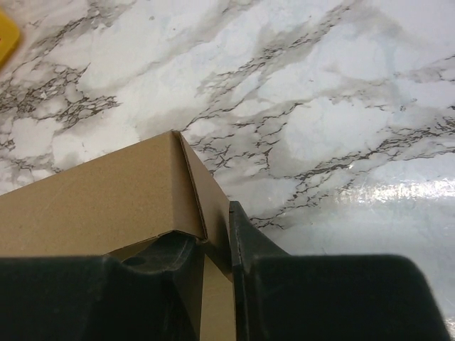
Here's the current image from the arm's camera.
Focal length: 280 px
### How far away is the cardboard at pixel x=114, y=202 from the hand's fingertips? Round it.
6 cm, roughly.

